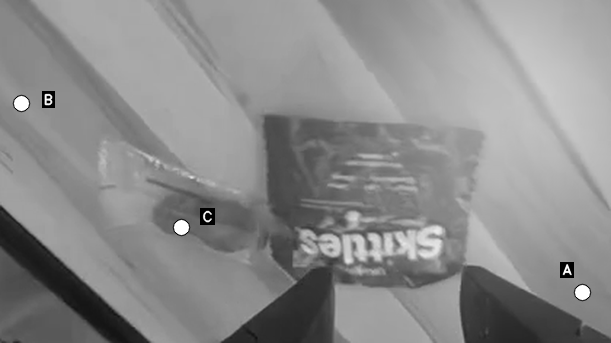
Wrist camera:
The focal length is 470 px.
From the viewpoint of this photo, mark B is 21.6 centimetres away.
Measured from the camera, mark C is 21.7 centimetres away.
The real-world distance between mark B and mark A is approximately 25.1 centimetres.
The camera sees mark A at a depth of 18.2 centimetres.
